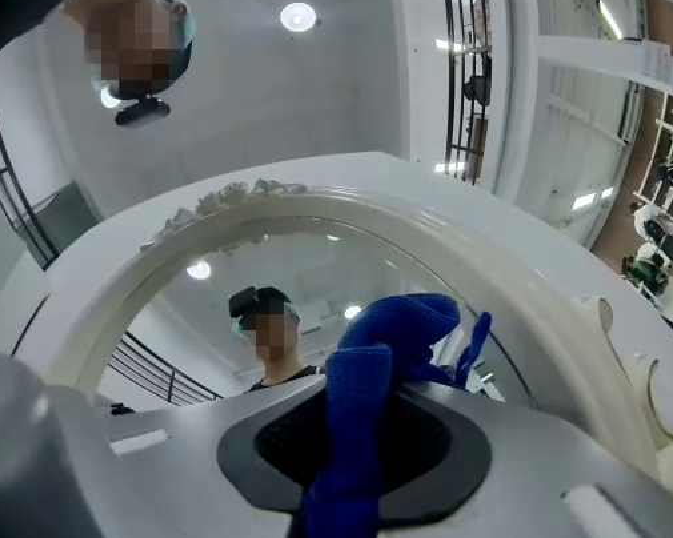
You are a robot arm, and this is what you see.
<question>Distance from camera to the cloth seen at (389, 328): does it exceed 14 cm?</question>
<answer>No</answer>
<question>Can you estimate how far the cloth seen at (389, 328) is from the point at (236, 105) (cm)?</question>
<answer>399 cm</answer>
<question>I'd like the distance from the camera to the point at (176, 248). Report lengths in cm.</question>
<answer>30 cm</answer>
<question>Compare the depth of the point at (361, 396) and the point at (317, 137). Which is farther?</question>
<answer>The point at (317, 137)</answer>
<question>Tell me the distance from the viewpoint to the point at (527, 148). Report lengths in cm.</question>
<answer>129 cm</answer>
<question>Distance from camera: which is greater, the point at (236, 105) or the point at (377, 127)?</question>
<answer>The point at (377, 127)</answer>
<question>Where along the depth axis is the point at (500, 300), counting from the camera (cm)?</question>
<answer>11 cm</answer>
